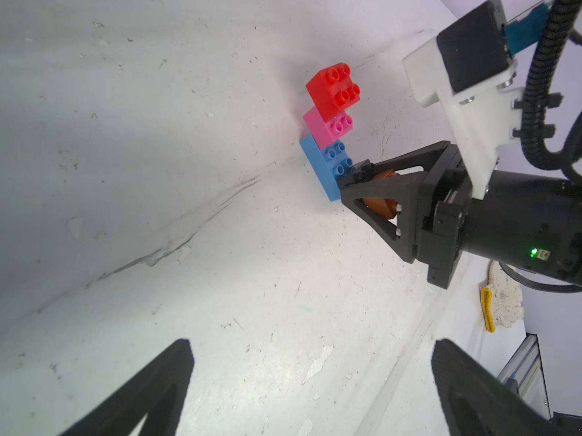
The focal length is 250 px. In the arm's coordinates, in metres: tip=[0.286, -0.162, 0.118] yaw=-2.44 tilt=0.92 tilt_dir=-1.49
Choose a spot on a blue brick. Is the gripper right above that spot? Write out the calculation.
Blue brick: pixel (330, 161)
Spot straight below the gripper: (229, 319)
Offset right in the image ≈ 0.077 m
Offset up in the image ≈ 0.126 m
Image right, in the arm's axes = (cos(yaw), sin(yaw)) = (cos(-2.44), sin(-2.44)) = (-0.764, -0.645)
Image up, in the arm's axes = (-sin(yaw), cos(yaw)) = (0.645, -0.764)
Move = offset right × image right + offset up × image up = 0.077 × (-0.764, -0.645) + 0.126 × (0.645, -0.764) = (0.022, -0.146) m
Target = tip + move = (0.286, -0.162) + (0.022, -0.146) = (0.308, -0.308) m
Distance to move = √(0.022² + (-0.146)²) = 0.148 m
Lined up (within 0.02 m)? 0.148 ≥ 0.02, so no
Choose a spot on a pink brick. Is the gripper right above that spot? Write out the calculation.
Pink brick: pixel (330, 130)
Spot straight below the gripper: (229, 319)
Offset right in the image ≈ 0.063 m
Offset up in the image ≈ 0.143 m
Image right, in the arm's axes = (cos(yaw), sin(yaw)) = (cos(-2.44), sin(-2.44)) = (-0.764, -0.645)
Image up, in the arm's axes = (-sin(yaw), cos(yaw)) = (0.645, -0.764)
Move = offset right × image right + offset up × image up = 0.063 × (-0.764, -0.645) + 0.143 × (0.645, -0.764) = (0.044, -0.150) m
Target = tip + move = (0.286, -0.162) + (0.044, -0.150) = (0.330, -0.312) m
Distance to move = √(0.044² + (-0.150)²) = 0.156 m
Lined up (within 0.02 m)? 0.156 ≥ 0.02, so no
